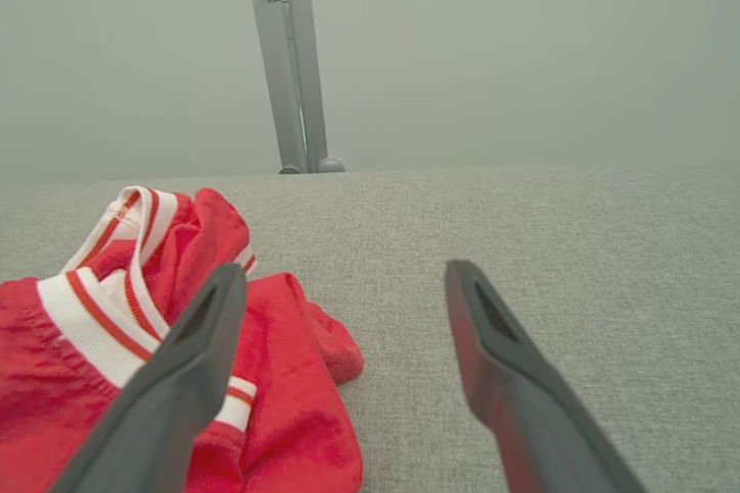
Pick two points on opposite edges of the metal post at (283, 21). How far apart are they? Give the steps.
Actual size ≈ 7.8 cm
Edge pixels: (256, 26), (314, 16)
Apparent size = √((314 − 256)² + (26 − 16)²) = 59 px
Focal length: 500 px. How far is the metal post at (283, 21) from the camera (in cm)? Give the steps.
Depth = focal length × actual size / apparent size = 500 × 7.8 / 59 = 66.1 cm
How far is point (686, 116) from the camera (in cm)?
65.0
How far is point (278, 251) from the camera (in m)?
0.320
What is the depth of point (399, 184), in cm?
40.1
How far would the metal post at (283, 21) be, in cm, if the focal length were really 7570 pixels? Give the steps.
Depth = focal length × actual size / apparent size = 7570 × 7.8 / 59 = 1000.8 cm
